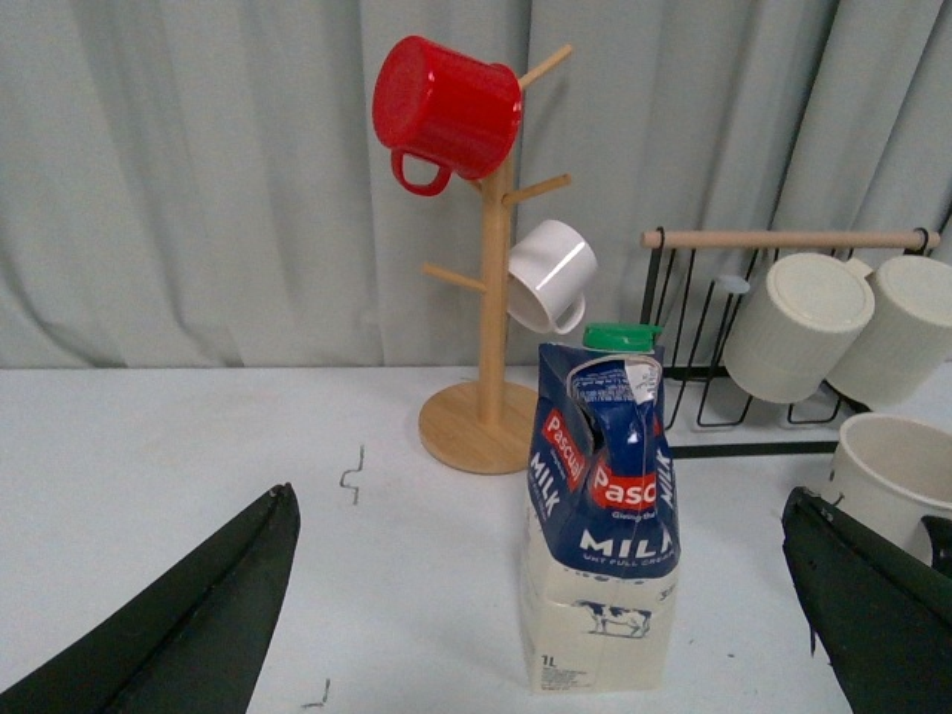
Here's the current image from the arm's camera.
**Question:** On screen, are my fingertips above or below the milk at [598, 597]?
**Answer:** above

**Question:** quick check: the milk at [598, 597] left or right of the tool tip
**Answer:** right

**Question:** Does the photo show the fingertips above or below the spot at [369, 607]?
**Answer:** above

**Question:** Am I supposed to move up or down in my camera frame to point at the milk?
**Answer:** down

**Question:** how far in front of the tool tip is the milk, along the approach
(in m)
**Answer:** 0.107

